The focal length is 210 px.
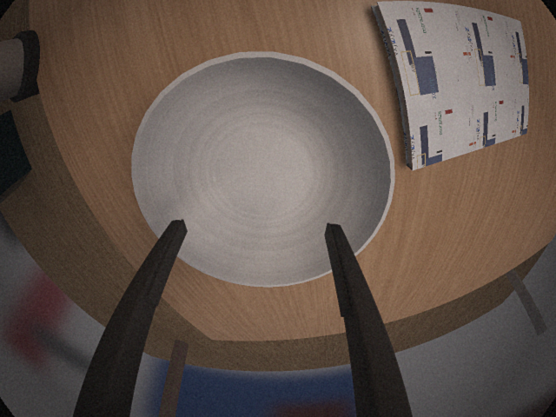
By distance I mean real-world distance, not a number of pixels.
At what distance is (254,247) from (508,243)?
0.486m

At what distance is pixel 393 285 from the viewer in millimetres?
263

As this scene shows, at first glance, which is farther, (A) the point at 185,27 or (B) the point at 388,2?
(A) the point at 185,27

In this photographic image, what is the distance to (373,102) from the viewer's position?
0.128m

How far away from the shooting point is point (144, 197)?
0.128 meters

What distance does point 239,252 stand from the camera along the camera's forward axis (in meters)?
0.184

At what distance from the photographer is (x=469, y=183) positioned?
0.530ft

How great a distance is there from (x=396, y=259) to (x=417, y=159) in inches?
5.50

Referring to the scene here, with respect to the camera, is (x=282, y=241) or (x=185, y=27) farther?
(x=282, y=241)

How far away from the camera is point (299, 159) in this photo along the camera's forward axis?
15.2 centimetres

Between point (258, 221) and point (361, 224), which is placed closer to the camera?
point (361, 224)

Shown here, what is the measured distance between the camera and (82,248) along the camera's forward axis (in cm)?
126.2

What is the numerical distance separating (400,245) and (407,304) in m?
0.191

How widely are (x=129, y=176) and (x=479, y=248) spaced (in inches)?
19.19

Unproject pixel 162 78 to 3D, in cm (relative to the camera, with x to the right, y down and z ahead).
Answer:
(-8.5, -9.6, 11.7)

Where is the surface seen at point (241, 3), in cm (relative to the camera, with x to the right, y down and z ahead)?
(-2.4, -13.4, 8.9)

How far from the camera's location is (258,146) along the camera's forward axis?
0.482 ft

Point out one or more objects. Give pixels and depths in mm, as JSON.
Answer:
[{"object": "book", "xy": [446, 82], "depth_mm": 100}, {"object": "bowl", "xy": [262, 167], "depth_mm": 157}]
